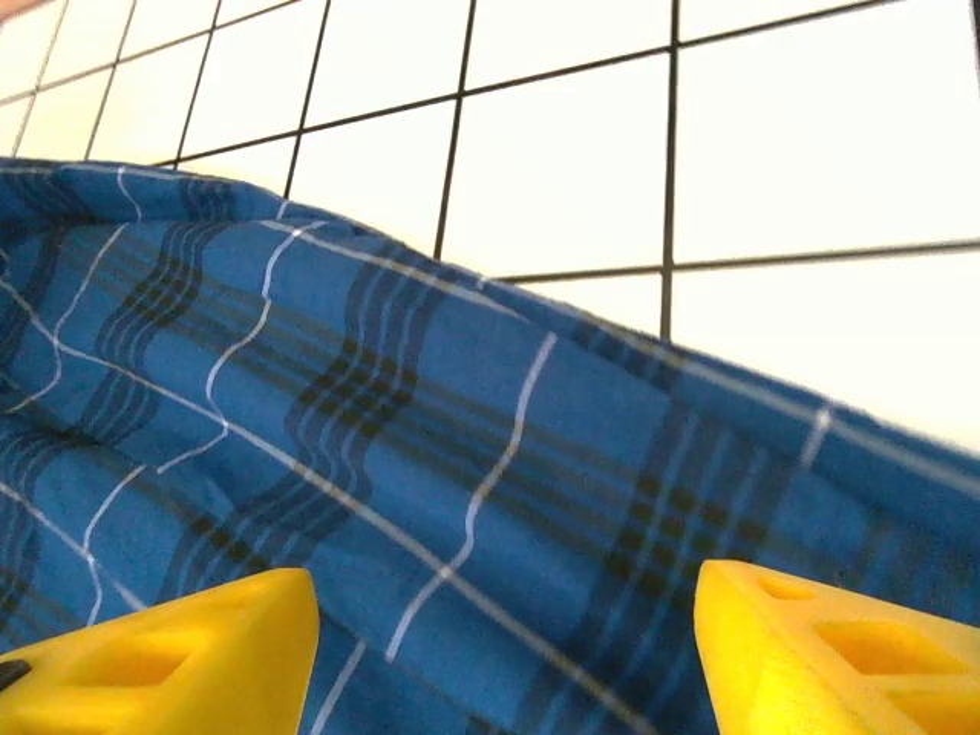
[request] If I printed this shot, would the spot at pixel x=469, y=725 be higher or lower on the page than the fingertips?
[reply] The spot at pixel x=469, y=725 is lower in the shot.
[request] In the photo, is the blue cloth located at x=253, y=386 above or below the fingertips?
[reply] In the photo, the blue cloth located at x=253, y=386 is above the fingertips.
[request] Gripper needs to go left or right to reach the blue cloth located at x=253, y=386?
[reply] left
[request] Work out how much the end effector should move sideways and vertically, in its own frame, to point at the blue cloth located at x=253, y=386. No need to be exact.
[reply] It's 10 centimeters to the left and 5 centimeters down.
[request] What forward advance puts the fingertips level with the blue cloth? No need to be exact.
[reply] 16 centimeters or so.
